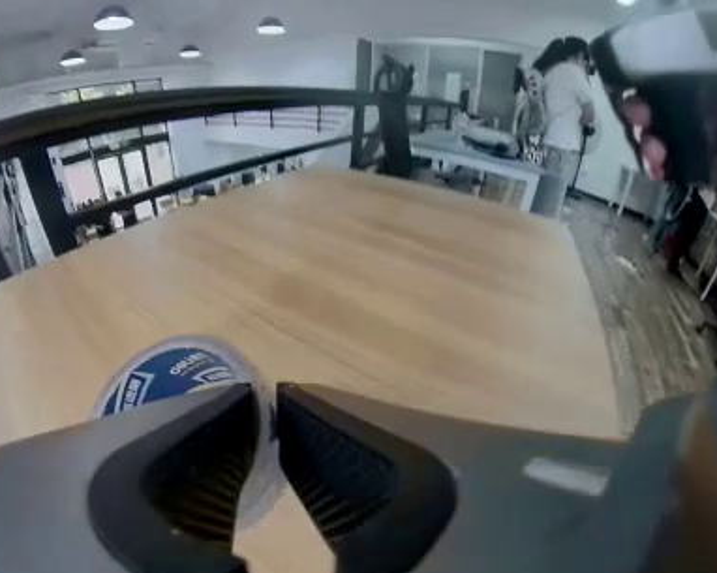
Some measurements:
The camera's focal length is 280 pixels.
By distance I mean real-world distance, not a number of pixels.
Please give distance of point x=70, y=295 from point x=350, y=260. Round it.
46 cm

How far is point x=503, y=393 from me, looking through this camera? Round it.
31 cm

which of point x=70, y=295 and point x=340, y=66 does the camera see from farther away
point x=340, y=66

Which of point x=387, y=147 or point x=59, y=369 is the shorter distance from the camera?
point x=59, y=369

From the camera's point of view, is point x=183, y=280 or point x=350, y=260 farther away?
point x=350, y=260

